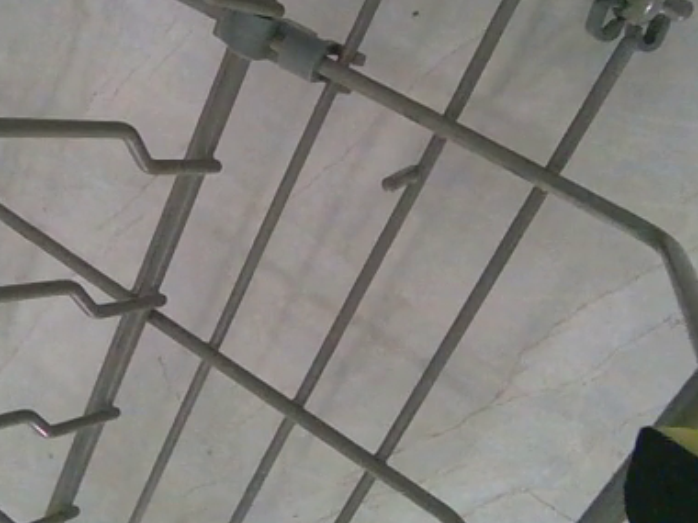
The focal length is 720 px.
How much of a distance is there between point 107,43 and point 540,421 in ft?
0.590

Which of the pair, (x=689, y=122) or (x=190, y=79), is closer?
(x=689, y=122)

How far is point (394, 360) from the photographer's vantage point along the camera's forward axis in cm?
22.7

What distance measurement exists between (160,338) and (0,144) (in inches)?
3.77

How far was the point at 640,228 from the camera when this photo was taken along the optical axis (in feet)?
0.612

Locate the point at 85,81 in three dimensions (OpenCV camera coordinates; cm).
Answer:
(-9.1, -6.2, 23.7)

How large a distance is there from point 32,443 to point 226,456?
0.092m

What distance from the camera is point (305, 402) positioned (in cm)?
24.0

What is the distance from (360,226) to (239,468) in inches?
3.92

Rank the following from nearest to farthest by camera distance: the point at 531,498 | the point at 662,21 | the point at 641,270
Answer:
the point at 662,21, the point at 641,270, the point at 531,498

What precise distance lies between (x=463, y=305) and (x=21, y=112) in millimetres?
170

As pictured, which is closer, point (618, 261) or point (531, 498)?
point (618, 261)

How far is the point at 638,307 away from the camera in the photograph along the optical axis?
20.1cm

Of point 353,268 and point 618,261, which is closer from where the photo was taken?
point 618,261

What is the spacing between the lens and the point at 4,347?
0.917 ft

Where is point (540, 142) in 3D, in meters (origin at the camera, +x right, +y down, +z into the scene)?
(0.051, -0.032, 0.198)

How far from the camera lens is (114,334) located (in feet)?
0.823

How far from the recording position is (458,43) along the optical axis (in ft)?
0.648

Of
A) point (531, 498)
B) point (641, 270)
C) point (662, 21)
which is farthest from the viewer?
point (531, 498)

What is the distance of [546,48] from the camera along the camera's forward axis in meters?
0.191

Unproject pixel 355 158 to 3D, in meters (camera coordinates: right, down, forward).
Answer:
(0.002, -0.031, 0.215)

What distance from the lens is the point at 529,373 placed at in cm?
21.4

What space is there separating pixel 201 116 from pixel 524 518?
6.06 inches
